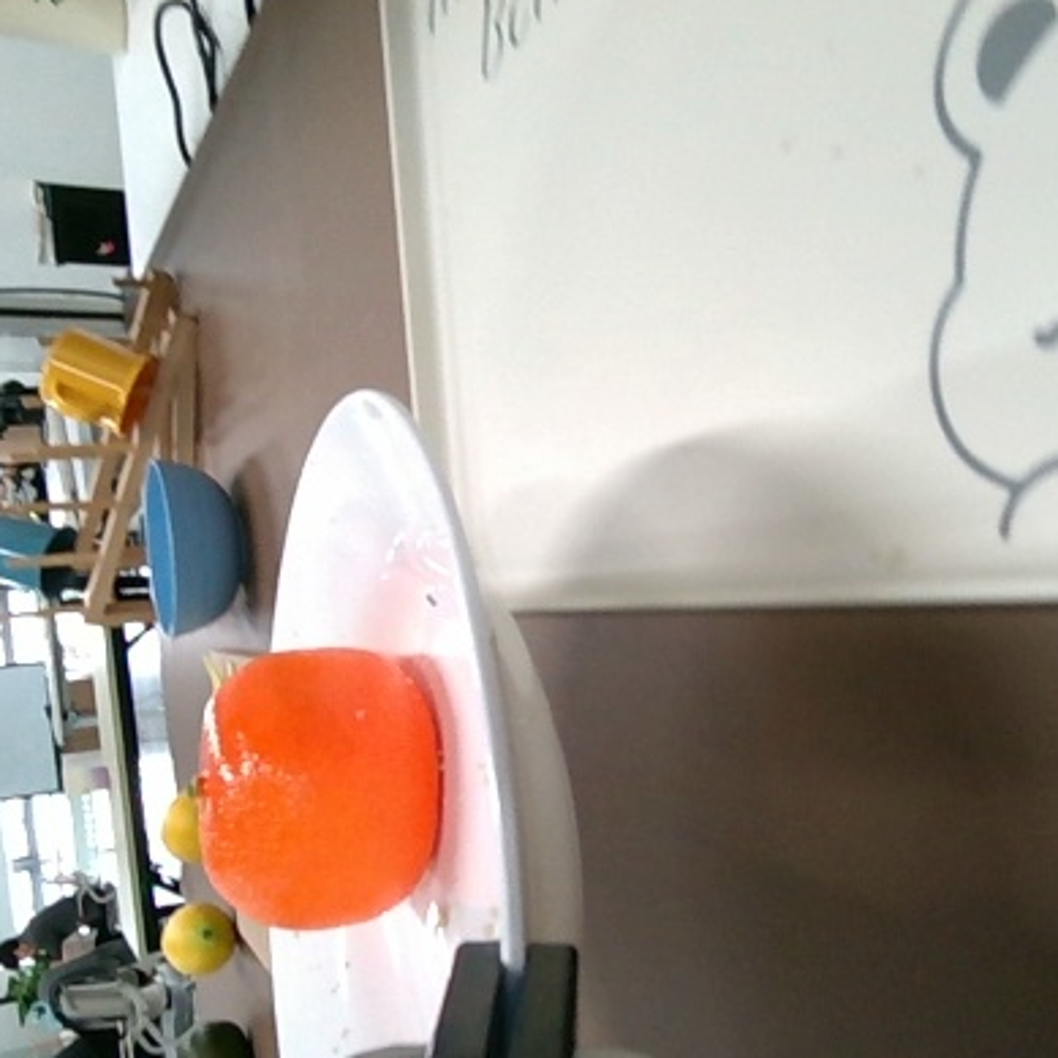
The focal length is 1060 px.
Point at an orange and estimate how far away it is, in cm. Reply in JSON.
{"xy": [322, 738], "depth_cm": 23.9}
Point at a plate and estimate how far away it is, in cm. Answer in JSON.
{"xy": [376, 575], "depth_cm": 27.7}
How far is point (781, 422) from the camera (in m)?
0.24
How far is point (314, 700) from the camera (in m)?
0.24
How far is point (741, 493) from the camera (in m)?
0.26
